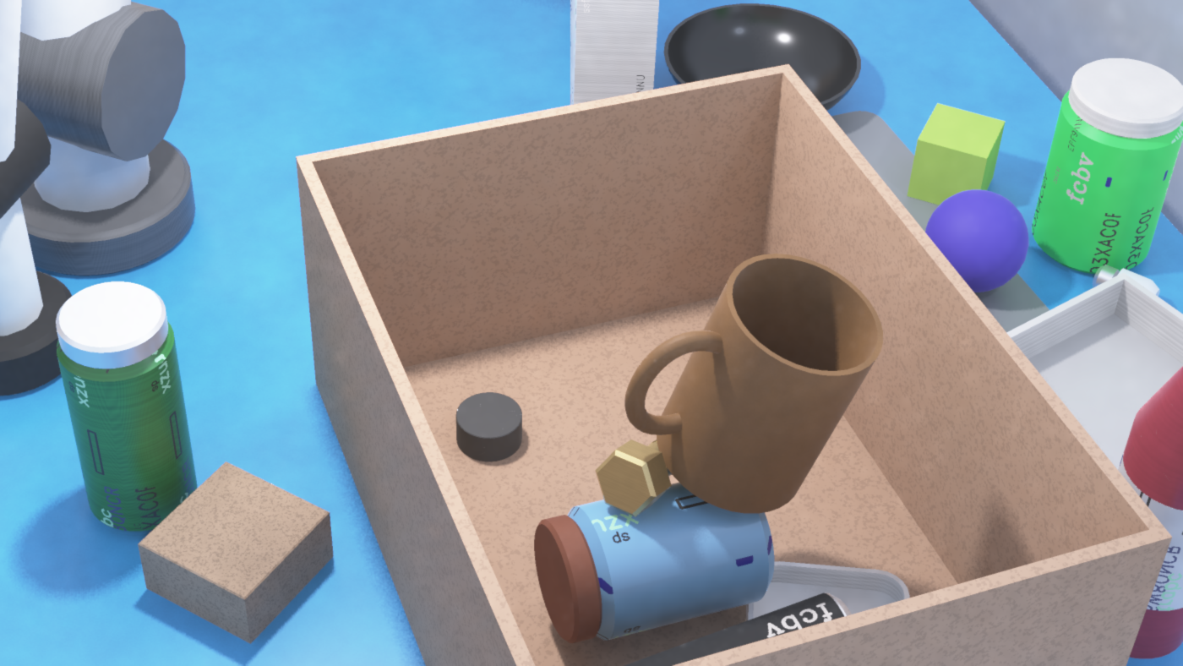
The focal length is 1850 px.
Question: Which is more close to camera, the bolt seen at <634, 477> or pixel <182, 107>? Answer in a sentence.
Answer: Of the bolt seen at <634, 477> and pixel <182, 107>, nearest the camera position is the bolt seen at <634, 477>.

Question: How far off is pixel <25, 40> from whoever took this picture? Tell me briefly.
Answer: In camera coordinates, pixel <25, 40> has a depth of 111.9 cm.

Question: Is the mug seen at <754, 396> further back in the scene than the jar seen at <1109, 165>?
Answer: no

